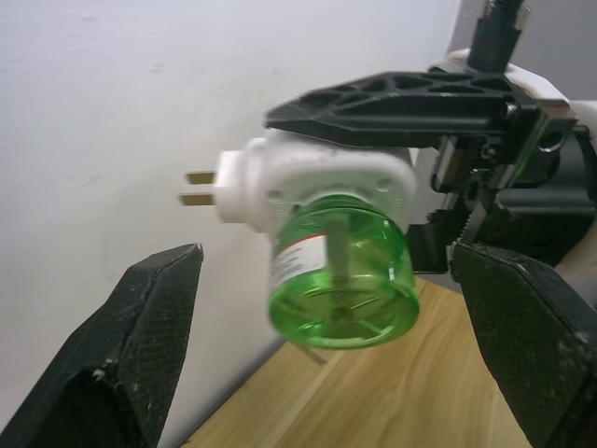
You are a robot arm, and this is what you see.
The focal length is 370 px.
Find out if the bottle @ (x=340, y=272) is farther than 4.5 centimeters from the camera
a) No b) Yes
b) Yes
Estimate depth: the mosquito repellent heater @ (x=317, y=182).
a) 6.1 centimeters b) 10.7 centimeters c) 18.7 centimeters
b) 10.7 centimeters
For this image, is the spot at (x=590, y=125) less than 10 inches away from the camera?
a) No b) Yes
b) Yes
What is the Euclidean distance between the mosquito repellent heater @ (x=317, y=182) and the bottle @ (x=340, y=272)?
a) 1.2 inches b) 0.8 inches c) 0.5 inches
a) 1.2 inches
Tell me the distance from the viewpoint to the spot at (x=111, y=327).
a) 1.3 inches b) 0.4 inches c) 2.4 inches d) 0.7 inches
c) 2.4 inches
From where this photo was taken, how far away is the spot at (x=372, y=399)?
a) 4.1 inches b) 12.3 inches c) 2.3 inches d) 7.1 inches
b) 12.3 inches
